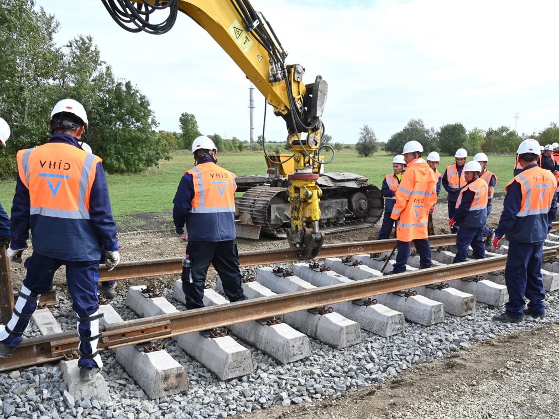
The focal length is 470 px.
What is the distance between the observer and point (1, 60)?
83.2 feet

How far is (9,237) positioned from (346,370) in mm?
3177

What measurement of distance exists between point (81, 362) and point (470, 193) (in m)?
5.76

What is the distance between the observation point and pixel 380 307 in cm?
501

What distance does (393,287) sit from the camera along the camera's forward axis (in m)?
5.45

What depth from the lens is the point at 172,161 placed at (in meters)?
48.9

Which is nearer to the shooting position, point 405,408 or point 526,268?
point 405,408

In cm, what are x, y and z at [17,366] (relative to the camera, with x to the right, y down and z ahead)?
(-204, 122, 365)

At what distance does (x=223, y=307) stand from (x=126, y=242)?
216 inches

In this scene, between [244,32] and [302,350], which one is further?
[244,32]

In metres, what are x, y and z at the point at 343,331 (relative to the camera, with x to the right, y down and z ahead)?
(0.61, 1.16, 4.45)

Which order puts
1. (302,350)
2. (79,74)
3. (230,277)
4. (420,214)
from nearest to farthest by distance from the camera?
(302,350) → (230,277) → (420,214) → (79,74)

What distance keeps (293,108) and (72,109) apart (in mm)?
3828

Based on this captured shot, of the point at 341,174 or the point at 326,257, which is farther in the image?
the point at 341,174

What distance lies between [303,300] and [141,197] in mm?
14301

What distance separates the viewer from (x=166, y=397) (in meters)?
3.53

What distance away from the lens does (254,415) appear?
11.0ft

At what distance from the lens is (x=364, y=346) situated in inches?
177

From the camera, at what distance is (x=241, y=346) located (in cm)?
396

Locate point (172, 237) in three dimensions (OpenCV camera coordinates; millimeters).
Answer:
(-2220, 580, 9748)

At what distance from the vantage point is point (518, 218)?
539 centimetres

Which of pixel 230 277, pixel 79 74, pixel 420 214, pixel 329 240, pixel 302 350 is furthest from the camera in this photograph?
pixel 79 74

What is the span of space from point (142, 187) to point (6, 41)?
12.0 metres
